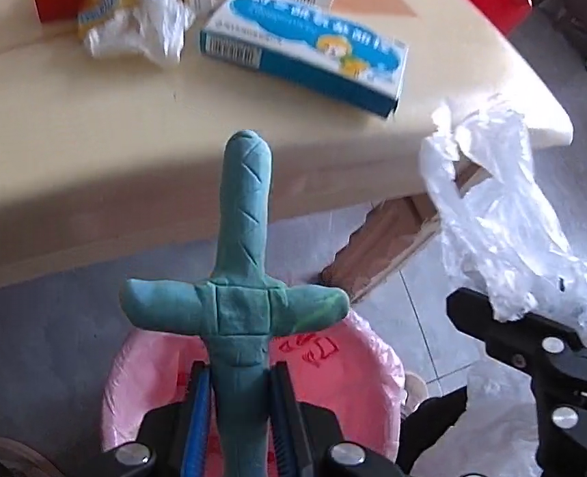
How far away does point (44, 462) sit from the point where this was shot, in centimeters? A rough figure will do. 43 centimeters.
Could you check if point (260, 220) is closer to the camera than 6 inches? Yes.
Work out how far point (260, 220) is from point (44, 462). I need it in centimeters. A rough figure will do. 54 centimeters.
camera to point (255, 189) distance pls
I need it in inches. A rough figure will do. 5 inches.
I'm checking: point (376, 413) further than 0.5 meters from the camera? No.
